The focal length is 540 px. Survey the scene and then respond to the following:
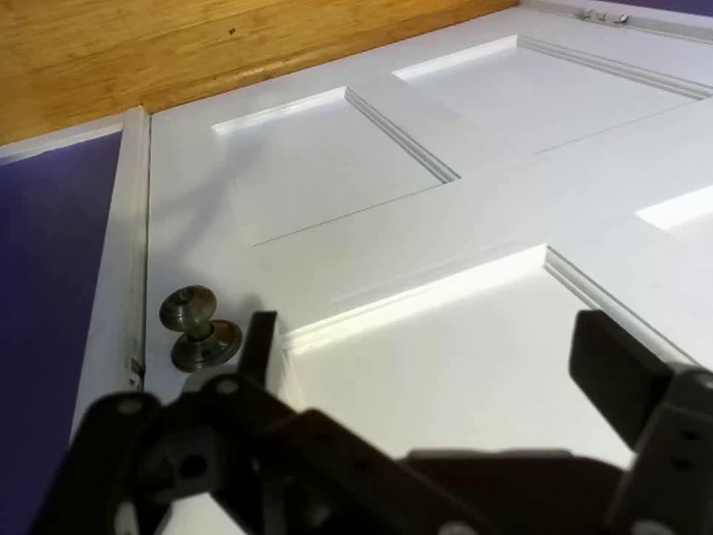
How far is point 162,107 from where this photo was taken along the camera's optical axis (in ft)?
4.112

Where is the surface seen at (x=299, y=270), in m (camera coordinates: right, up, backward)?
(-0.063, -0.004, -0.596)

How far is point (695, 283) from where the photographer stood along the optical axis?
0.477m

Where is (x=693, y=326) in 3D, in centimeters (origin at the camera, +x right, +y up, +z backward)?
(26.0, -4.6, -44.0)

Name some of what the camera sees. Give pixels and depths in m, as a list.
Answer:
- white door (490, 203): 0.638 m

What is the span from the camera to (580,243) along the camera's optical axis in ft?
1.797

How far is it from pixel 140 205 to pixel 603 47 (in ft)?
2.788

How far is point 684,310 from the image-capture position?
45.4 cm

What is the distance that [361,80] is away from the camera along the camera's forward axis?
1107 mm

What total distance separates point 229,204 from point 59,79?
0.690 m

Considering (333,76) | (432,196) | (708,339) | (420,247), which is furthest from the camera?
(333,76)

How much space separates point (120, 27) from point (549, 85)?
87.7cm

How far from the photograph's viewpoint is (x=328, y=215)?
69.3 centimetres

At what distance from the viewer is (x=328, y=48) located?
1.277 m

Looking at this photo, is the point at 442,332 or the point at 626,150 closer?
the point at 442,332

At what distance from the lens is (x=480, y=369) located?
1.492ft

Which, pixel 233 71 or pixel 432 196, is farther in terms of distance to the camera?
pixel 233 71

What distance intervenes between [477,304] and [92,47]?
105.7 cm
